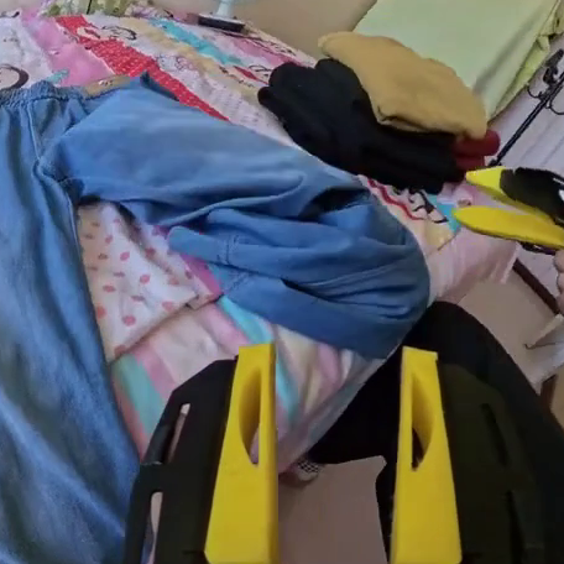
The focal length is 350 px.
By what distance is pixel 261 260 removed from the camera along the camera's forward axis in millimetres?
291

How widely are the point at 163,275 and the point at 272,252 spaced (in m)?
0.092

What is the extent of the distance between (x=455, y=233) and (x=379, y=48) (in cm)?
46.4

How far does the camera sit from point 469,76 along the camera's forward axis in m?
1.614

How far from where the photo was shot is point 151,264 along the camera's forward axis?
29.3 cm

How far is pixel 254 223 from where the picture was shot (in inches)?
11.98

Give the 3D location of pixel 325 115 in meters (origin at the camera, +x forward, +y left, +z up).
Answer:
(0.638, -0.072, 0.320)

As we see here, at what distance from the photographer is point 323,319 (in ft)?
0.976

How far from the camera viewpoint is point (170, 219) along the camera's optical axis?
32.8cm

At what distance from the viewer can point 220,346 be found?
26.3cm

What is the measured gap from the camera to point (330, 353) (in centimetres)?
31.2

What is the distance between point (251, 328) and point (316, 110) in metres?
0.530

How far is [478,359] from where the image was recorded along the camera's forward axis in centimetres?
38.0

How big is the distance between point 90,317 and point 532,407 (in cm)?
44.5

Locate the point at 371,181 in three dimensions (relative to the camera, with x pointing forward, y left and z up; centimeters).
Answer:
(61.4, -15.6, 18.7)

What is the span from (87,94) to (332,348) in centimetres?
59.2

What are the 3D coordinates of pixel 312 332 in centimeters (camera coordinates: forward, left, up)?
(30.3, -2.6, -4.3)

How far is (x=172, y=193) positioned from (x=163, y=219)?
2.8 cm
